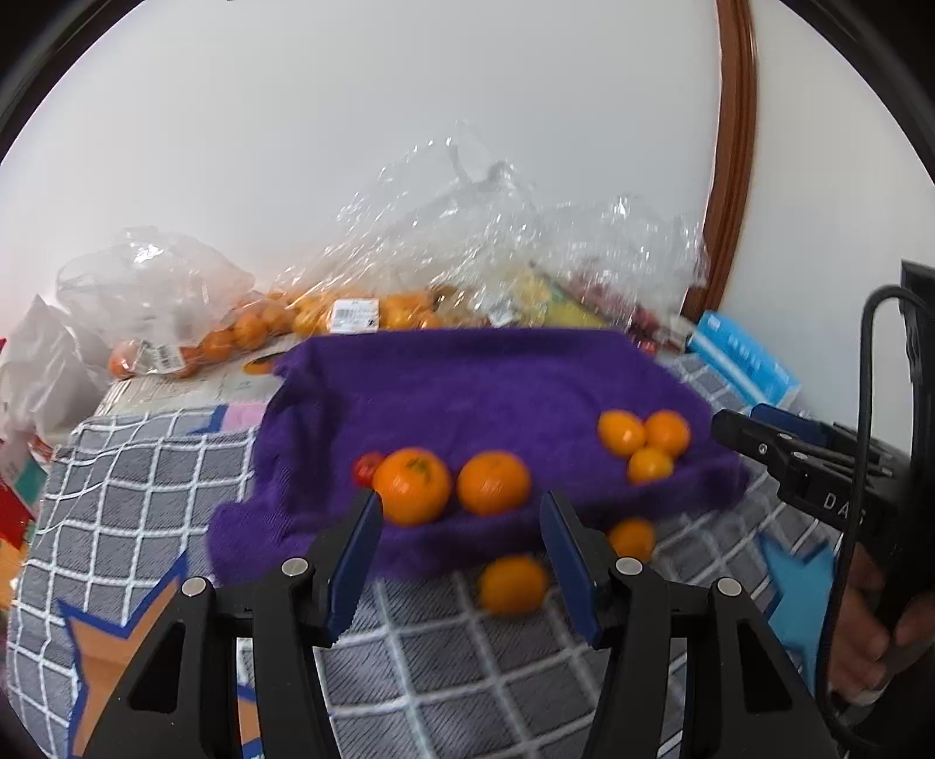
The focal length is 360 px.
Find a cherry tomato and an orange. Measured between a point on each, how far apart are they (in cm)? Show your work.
Cherry tomato: at (362, 473), depth ≈ 21.0 cm
Orange: at (495, 483), depth ≈ 19.7 cm
Difference in the image plane ≈ 7.9 cm
Depth difference = 21.0 - 19.7 = 1.3 cm
Straight-line distance = √(difference in the image plane² + depth difference²) = √(7.9² + 1.3²) = 8.0 cm
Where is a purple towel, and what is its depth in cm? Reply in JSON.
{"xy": [459, 393], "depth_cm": 30.5}
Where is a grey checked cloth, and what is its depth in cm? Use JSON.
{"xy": [426, 675], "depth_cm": 13.3}
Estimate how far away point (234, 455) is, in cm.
22.6
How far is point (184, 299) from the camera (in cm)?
21.9
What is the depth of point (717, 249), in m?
0.521
